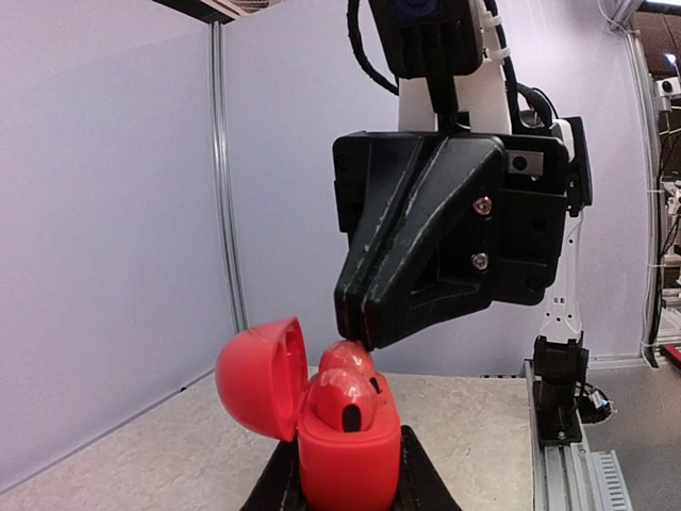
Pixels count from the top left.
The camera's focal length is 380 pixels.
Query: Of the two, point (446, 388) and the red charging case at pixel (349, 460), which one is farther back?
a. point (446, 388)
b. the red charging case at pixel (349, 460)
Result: a. point (446, 388)
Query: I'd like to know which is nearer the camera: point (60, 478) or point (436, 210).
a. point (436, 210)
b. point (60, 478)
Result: a. point (436, 210)
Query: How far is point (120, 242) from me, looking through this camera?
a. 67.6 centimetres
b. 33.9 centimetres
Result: a. 67.6 centimetres
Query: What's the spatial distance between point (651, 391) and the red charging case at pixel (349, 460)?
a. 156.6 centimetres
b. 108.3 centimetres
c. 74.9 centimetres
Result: c. 74.9 centimetres
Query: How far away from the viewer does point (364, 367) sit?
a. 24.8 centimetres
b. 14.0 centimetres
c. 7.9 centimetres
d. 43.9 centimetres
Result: c. 7.9 centimetres
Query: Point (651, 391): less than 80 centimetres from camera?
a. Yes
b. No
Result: a. Yes
